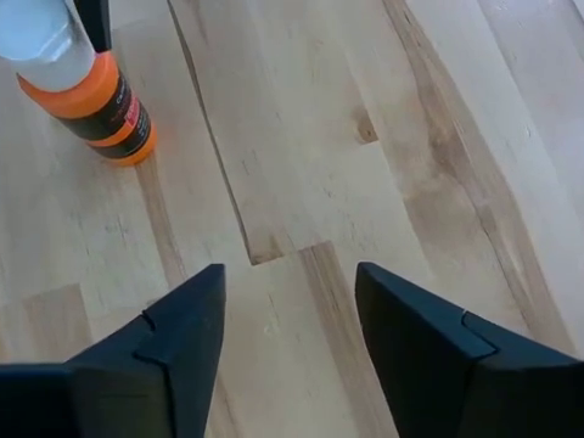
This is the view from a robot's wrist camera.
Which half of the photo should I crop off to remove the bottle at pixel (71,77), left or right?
left
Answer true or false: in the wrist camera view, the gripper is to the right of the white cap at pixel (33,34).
true
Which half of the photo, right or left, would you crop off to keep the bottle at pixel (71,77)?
right
